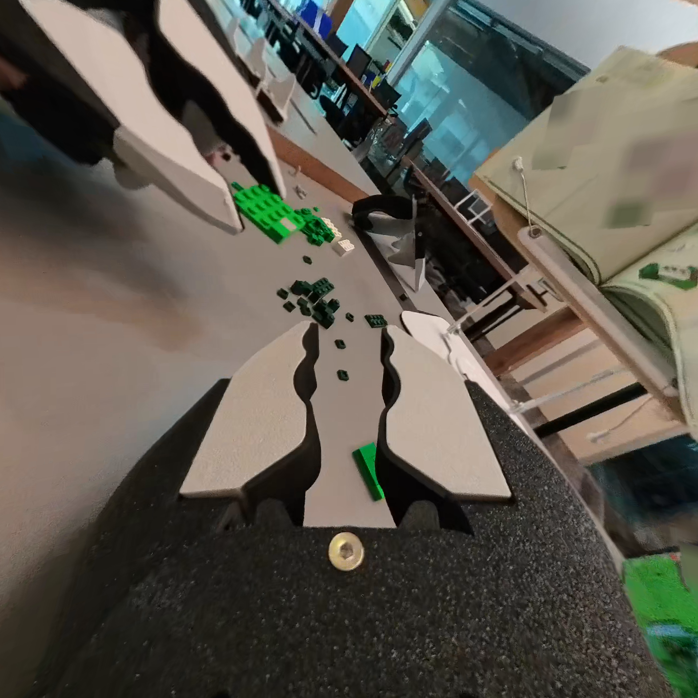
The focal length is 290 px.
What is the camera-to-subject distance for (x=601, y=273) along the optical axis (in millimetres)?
284

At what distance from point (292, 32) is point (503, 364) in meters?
3.95

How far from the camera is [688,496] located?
8.545 ft

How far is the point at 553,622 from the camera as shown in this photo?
42 mm

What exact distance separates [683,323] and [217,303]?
352mm

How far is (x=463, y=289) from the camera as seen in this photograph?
2177 mm

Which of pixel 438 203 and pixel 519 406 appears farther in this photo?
pixel 438 203

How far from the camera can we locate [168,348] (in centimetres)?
15.1

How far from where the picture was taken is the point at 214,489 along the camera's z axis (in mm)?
62

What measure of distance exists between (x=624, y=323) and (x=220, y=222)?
0.35 m

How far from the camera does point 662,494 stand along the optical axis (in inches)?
107.26

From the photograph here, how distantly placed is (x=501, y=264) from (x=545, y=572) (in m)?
1.69

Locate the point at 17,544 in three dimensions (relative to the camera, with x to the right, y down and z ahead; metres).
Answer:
(-0.097, 0.057, 0.086)

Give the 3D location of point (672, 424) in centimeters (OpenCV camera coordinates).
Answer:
(289.5, 67.5, 261.9)

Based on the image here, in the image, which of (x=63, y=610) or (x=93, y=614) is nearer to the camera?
(x=93, y=614)

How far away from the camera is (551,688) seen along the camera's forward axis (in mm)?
37

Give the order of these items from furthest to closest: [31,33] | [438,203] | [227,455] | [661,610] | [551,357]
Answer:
[551,357] → [438,203] → [661,610] → [31,33] → [227,455]

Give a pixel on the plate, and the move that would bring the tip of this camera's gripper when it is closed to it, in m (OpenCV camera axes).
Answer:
[268, 215], offset (-0.043, -0.061, 0.011)
